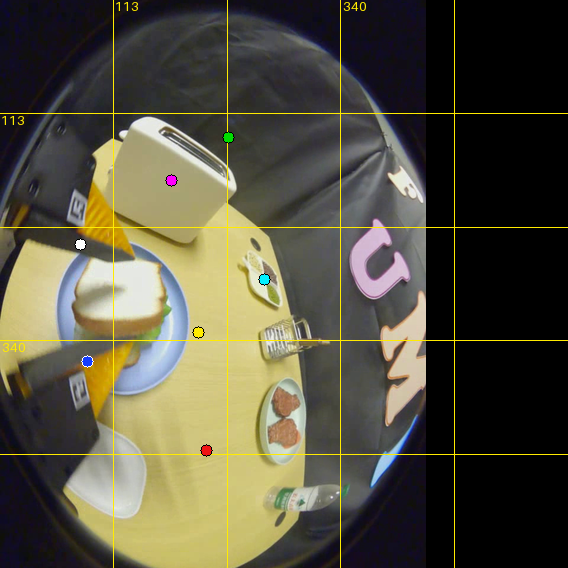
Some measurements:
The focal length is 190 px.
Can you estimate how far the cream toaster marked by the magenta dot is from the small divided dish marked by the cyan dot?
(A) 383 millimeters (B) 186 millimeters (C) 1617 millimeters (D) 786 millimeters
A

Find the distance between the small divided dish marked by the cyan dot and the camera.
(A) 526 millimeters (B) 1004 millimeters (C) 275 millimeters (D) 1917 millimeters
A

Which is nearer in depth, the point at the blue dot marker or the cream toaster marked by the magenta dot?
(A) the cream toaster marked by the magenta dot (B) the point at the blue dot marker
B

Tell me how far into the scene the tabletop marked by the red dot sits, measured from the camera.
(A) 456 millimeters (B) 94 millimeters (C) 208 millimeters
C

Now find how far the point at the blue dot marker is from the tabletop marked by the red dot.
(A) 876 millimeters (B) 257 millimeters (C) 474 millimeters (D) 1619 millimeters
B

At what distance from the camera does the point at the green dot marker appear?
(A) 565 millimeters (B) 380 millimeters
A

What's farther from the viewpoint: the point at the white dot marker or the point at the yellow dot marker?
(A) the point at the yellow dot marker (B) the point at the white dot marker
A

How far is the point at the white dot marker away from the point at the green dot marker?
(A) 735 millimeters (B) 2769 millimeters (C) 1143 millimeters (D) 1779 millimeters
A

